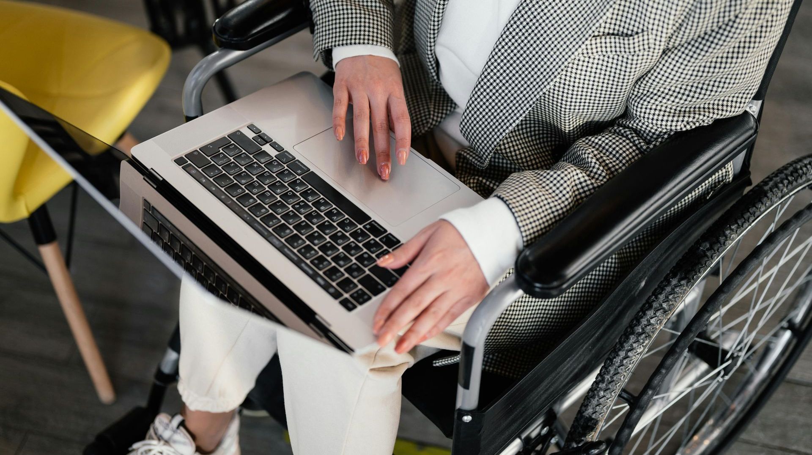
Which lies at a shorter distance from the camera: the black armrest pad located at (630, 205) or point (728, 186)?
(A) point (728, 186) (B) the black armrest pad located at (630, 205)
B

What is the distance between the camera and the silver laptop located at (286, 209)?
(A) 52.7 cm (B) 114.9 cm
B

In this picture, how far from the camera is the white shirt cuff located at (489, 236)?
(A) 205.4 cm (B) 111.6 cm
B

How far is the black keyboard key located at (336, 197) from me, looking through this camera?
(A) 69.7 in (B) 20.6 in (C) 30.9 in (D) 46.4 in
D

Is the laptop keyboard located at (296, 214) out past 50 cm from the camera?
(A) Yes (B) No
A

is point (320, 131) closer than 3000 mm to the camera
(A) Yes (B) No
A

